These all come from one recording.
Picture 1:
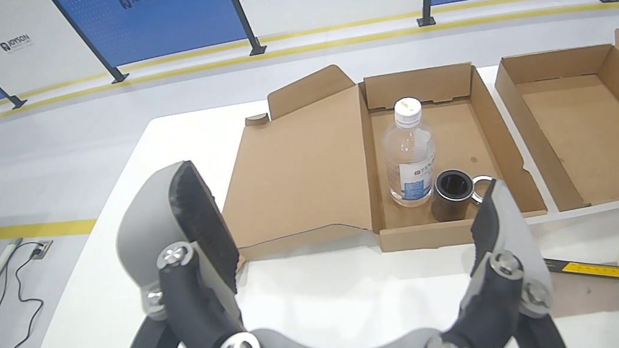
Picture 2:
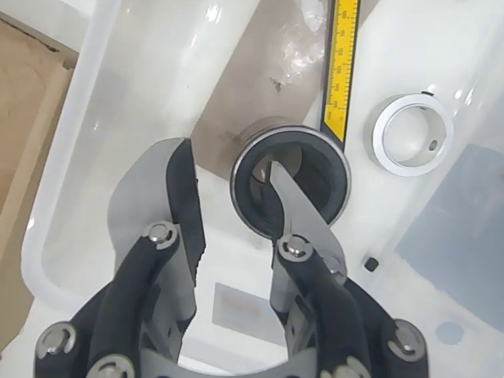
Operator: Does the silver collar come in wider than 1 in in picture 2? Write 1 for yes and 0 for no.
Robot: 1
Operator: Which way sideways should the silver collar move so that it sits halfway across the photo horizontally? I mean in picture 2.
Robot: Left
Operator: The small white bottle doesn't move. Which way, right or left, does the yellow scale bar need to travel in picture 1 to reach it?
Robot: Left
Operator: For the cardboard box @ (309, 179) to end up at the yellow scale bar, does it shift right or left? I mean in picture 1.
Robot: Right
